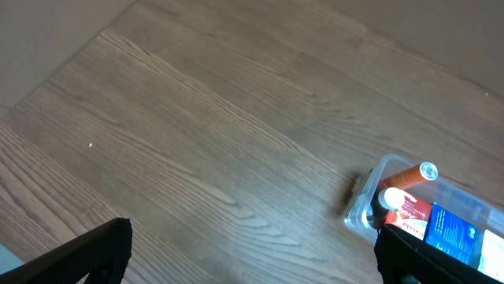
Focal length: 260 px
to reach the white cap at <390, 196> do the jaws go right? yes
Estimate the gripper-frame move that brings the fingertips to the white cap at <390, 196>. right: 20.2cm; down: 16.3cm; forward: 23.0cm
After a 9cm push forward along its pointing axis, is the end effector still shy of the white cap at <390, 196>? yes
